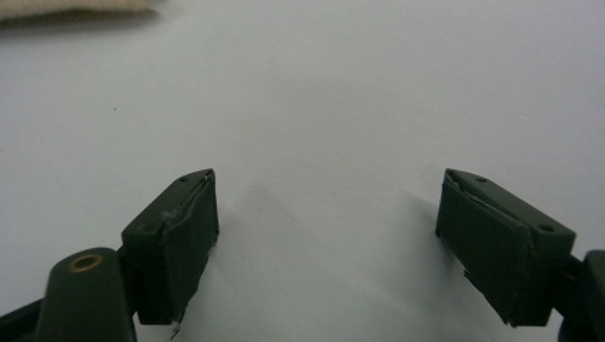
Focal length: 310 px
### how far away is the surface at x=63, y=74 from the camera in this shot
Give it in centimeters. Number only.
14.1

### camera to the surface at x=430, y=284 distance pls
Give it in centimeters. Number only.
9.8

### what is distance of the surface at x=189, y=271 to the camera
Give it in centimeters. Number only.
7.2

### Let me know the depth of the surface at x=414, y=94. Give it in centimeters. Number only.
13.5

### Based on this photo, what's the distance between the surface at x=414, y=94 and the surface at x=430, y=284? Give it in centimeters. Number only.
8.0

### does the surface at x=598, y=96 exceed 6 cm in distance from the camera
yep

